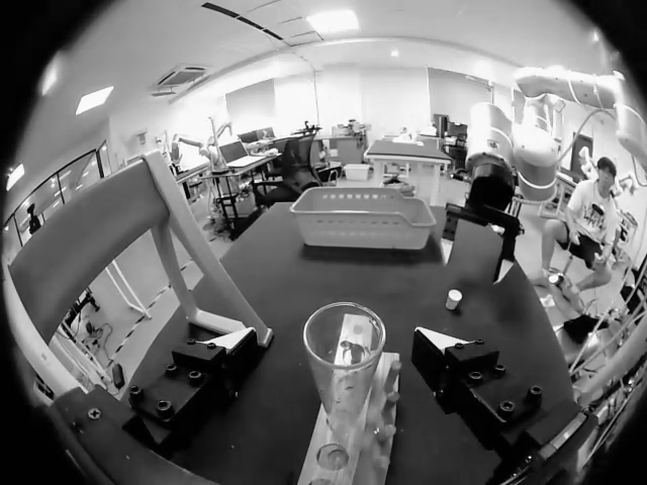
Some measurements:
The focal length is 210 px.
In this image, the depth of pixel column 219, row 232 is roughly 2.3 m.
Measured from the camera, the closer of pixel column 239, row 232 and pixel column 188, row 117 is pixel column 239, row 232.
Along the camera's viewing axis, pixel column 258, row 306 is 0.3 m out.
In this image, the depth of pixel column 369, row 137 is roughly 4.4 m.
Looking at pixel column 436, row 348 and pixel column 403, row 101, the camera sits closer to pixel column 436, row 348.
